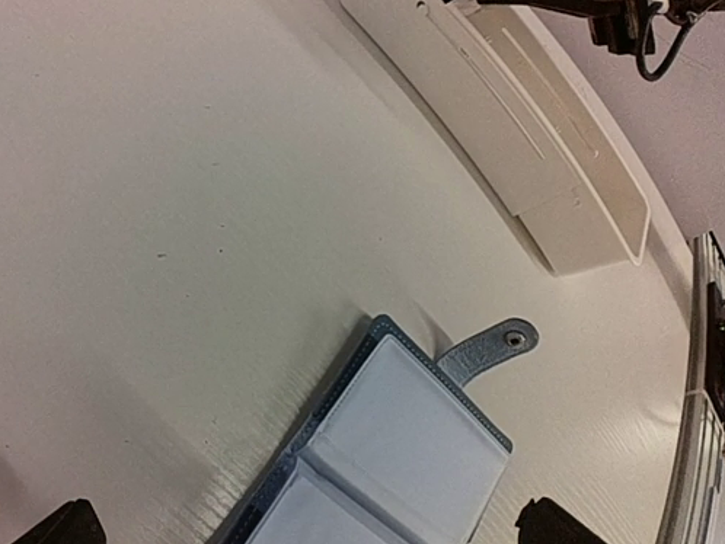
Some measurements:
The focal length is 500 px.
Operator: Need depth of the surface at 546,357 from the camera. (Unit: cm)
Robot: 30.0
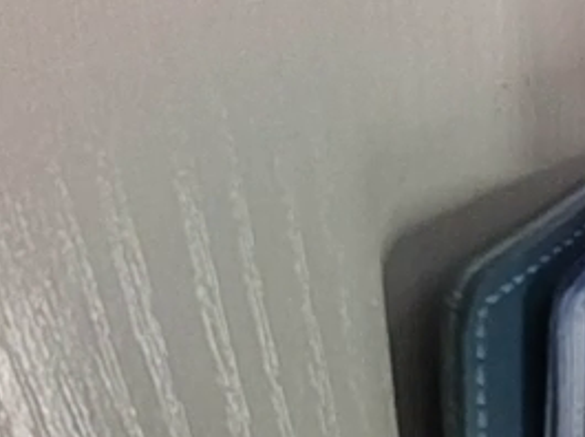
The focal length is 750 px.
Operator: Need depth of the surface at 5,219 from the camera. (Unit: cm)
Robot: 4.9
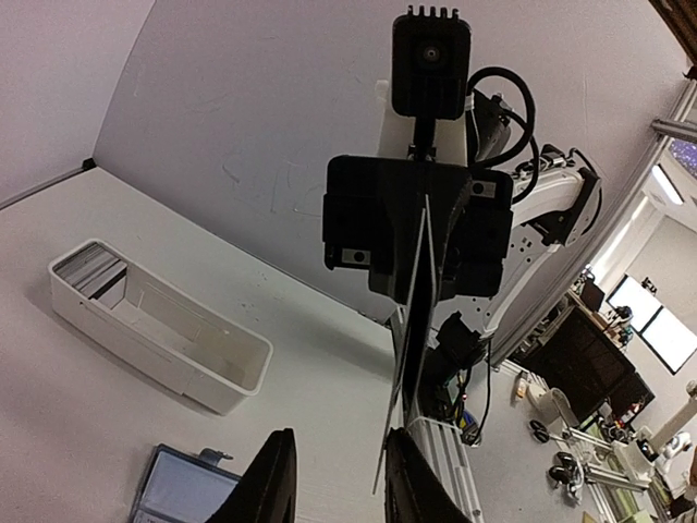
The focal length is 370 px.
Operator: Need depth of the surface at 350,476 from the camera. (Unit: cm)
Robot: 40.0
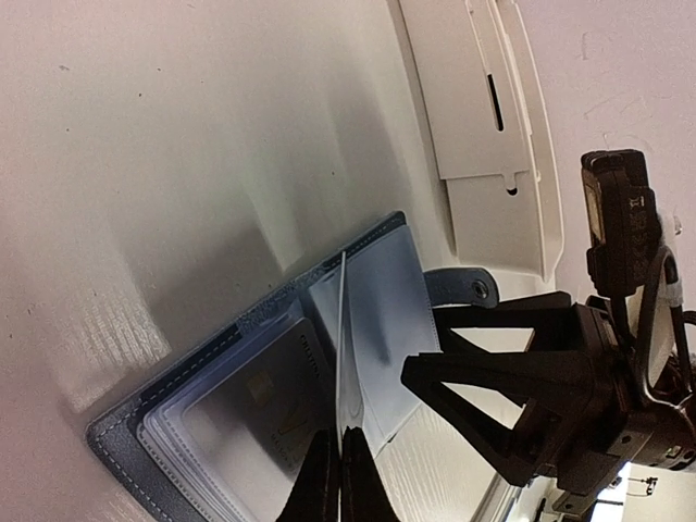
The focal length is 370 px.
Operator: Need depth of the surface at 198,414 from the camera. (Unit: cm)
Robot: 9.3
